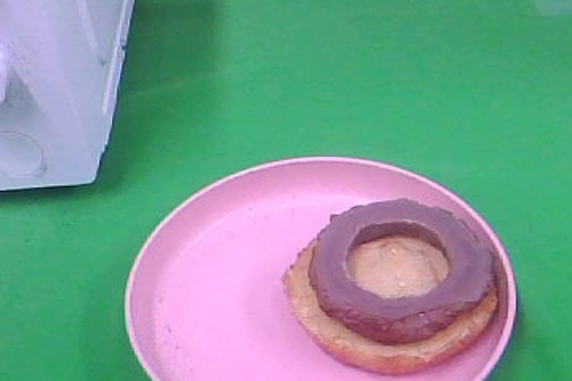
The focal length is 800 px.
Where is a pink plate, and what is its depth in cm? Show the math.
Position in the image: (218, 340)
Endpoints: (127, 307), (515, 307)
Apparent size = 515 - 127 = 388 px
Actual size ≈ 21.1 cm
Distance from the camera = focal length * actual size / apparent size = 800 * 21.1 / 388 = 43.5 cm
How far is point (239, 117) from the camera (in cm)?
59.3
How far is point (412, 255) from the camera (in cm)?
44.8
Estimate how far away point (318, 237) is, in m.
0.451
